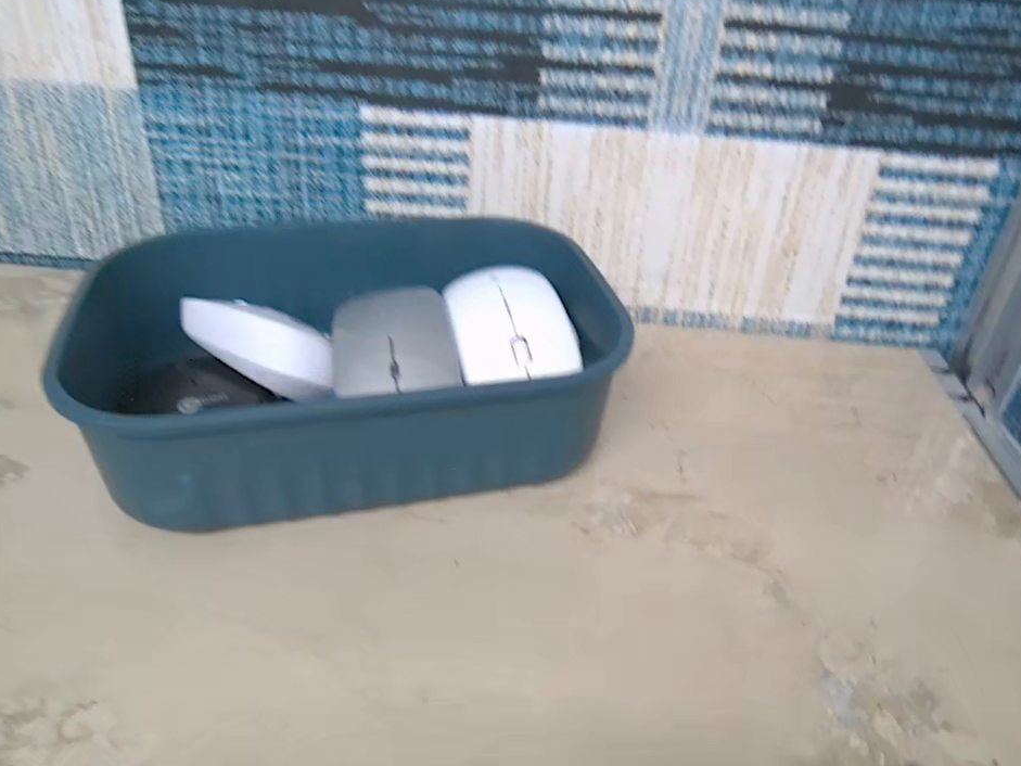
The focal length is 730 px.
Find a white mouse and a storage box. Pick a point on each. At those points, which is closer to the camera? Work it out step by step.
White mouse: at (515, 335), depth ~ 35.3 cm
Storage box: at (291, 457), depth ~ 29.7 cm
Compare the depths: 29.7 < 35.3
Closer: storage box
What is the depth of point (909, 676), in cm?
27.8
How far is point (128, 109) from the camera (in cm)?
47.2
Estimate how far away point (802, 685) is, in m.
0.27
